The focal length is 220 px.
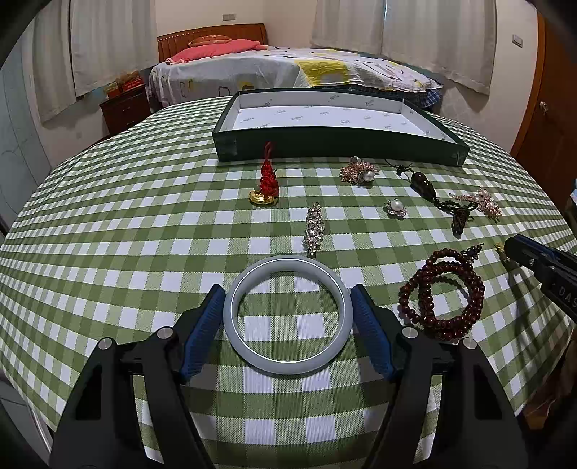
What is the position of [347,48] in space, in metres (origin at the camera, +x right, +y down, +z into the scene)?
(0.517, -1.619, 1.398)

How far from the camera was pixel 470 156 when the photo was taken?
0.890ft

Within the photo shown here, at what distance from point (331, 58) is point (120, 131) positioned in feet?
6.058

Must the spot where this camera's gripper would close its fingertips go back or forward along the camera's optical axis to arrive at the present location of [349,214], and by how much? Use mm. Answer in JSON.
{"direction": "forward", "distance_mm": 39}

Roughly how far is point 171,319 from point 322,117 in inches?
13.17

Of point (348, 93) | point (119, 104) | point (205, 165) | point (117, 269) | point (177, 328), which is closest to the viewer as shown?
point (177, 328)

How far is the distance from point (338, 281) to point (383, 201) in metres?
0.098

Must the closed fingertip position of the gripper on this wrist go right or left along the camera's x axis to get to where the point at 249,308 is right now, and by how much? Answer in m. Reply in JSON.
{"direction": "left", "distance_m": 0.022}

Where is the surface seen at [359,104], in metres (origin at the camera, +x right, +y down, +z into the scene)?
(0.136, -0.246, 0.359)

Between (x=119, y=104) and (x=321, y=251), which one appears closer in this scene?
(x=321, y=251)

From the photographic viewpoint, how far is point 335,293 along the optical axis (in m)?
0.120

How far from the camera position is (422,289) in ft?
0.384

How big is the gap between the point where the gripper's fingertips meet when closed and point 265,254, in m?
0.029

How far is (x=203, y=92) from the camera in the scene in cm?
87.2

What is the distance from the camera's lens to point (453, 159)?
0.228 m

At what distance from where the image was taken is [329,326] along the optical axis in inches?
4.40

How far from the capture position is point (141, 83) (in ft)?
4.330

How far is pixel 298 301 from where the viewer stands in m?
0.122

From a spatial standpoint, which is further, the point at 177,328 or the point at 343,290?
the point at 343,290

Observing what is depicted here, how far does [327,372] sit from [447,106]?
1.903m

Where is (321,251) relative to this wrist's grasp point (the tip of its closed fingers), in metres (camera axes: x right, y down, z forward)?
(0.022, -0.022, 0.015)

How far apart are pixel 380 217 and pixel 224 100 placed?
49.3 cm

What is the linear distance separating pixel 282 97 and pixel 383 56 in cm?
171.0

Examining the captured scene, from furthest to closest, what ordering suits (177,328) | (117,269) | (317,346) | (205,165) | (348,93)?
(348,93) > (205,165) > (117,269) > (317,346) > (177,328)

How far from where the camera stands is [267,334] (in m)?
0.109

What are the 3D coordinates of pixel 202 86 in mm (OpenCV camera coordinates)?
(-422, -713, 853)

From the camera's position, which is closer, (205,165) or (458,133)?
(205,165)
